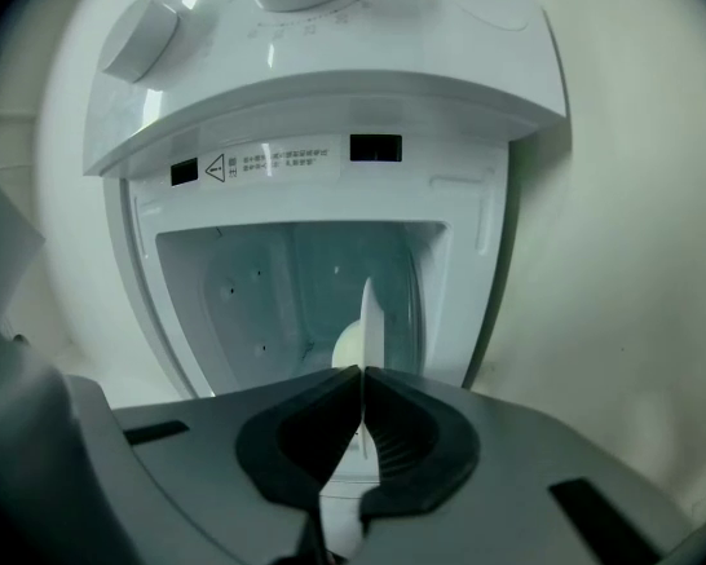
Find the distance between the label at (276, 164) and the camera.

Its depth is about 77 mm.

